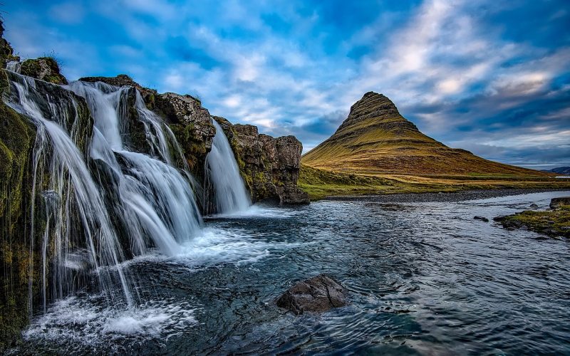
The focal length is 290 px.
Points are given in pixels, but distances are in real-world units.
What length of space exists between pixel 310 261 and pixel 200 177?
66.6ft

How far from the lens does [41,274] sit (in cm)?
947

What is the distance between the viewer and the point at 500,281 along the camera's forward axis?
40.4 ft

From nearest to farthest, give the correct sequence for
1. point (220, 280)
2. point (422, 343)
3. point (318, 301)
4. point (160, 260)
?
point (422, 343) → point (318, 301) → point (220, 280) → point (160, 260)

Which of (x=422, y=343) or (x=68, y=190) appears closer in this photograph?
(x=422, y=343)

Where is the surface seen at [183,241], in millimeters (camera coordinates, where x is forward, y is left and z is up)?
(19016, 6770, -4205)

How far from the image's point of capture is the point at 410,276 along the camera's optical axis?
13047 millimetres

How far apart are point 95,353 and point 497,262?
17.8 metres

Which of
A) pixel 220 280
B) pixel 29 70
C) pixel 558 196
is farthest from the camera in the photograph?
pixel 558 196

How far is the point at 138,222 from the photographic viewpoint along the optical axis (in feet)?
51.4

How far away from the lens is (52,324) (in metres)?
8.32

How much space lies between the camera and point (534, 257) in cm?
1587

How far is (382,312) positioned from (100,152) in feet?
56.9

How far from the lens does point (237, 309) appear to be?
9.73 meters

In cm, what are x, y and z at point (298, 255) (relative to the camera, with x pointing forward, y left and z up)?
(1644, -76, -446)

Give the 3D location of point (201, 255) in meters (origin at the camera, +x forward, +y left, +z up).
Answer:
(15.91, 4.63, -4.35)

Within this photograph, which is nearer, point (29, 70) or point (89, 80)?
point (29, 70)

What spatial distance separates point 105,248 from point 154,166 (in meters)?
8.98

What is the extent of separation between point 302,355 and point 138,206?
13080mm

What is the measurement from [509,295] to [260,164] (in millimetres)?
38920

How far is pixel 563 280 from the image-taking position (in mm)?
12445

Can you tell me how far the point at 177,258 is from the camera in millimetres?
15234
